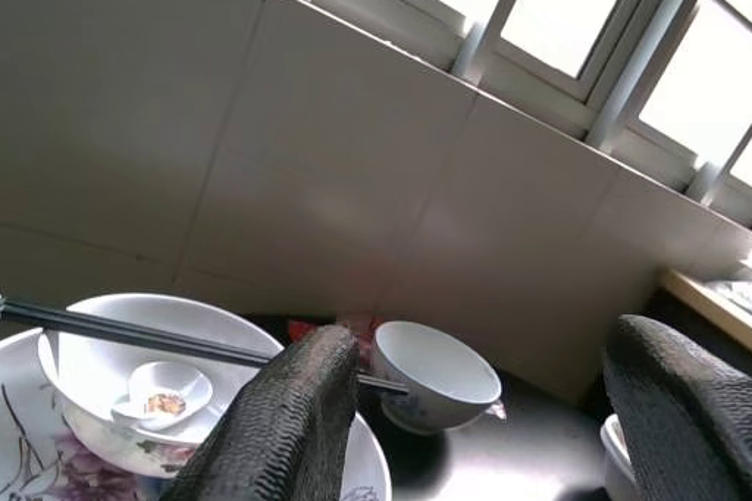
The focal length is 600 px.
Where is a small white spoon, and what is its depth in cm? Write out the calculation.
Location: (160, 387)
Opposite edges: (129, 381), (198, 409)
Apparent size = √((198 - 129)² + (409 - 381)²) = 74 px
Real size ≈ 3.9 cm
Depth = focal length × real size / apparent size = 600 × 3.9 / 74 = 31.6 cm
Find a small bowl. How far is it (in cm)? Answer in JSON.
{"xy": [88, 369], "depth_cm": 30.2}
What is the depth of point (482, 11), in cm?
57.1
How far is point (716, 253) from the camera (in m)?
0.782
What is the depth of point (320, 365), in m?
0.082
